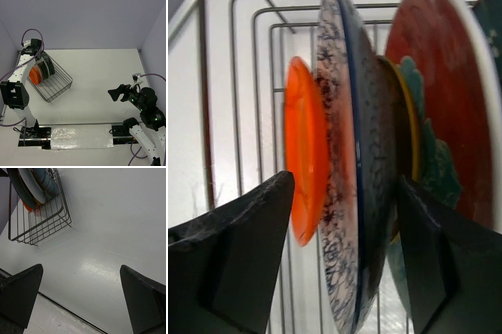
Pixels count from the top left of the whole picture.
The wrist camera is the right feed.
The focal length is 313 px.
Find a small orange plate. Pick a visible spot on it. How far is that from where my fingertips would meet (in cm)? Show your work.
Where the fingertips would meet: pixel (342, 181), depth ≈ 14.9 cm
Small orange plate: pixel (304, 159), depth ≈ 20.5 cm
Forward = object depth - fingertip depth = 20.5 - 14.9 = 5.6 cm
Right of the fingertips ≈ -2.8 cm
Down from the fingertips ≈ -0.8 cm
Distance = √(forward² + right² + down²) = √(5.6² + (-2.8)² + (-0.8)²) = 6.3 cm
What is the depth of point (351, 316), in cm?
13.2
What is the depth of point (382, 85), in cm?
12.8
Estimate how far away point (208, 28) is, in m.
0.33
